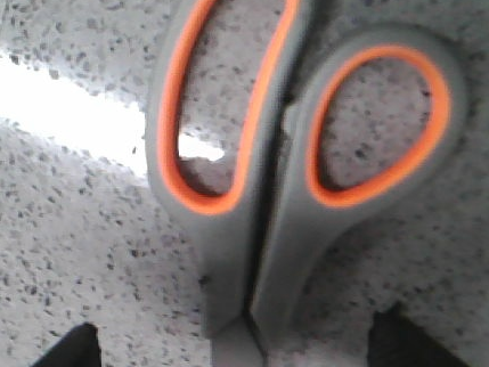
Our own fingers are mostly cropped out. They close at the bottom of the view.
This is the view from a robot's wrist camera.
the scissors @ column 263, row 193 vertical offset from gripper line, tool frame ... up by 2.2 cm
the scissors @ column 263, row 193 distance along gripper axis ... 4.4 cm
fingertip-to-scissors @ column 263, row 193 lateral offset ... right by 0.7 cm
